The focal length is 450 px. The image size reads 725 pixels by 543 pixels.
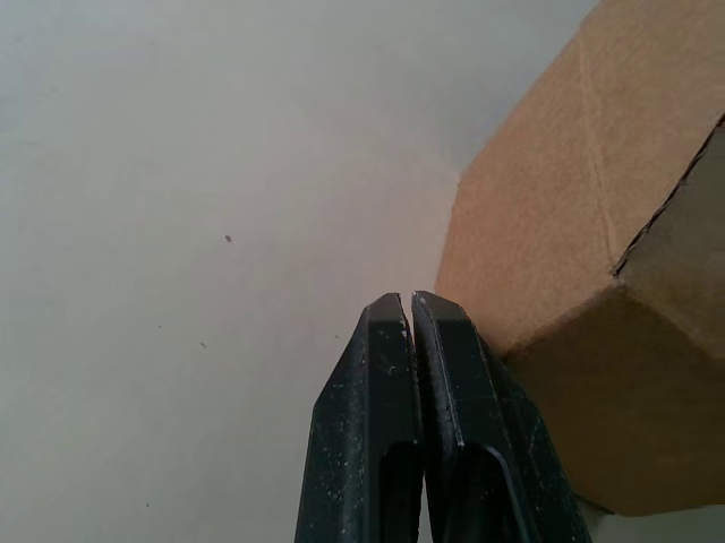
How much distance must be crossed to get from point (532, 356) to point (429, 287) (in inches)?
2.15

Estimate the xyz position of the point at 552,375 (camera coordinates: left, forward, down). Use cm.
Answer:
(-3.1, 7.2, 1.7)

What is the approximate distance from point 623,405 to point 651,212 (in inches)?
1.30

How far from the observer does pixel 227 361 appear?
0.100 metres

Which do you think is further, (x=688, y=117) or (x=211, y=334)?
(x=211, y=334)

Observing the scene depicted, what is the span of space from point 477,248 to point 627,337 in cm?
4.8

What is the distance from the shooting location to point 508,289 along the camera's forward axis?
83mm

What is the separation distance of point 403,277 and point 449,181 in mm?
45

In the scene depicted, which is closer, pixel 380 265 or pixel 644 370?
pixel 644 370

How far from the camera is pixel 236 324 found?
104mm

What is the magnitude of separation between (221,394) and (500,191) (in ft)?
0.269

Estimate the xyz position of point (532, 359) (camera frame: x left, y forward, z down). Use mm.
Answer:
(-28, 72, 14)

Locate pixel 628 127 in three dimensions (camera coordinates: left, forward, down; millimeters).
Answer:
(-47, 78, -25)

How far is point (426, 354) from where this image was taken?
0.242 ft

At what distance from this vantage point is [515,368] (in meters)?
0.073

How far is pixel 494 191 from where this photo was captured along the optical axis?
117mm

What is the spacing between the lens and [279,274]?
11.2cm

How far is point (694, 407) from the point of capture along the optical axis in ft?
0.219

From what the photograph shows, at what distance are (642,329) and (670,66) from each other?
50 mm

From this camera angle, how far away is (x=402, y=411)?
62 millimetres

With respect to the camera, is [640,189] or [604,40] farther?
[604,40]
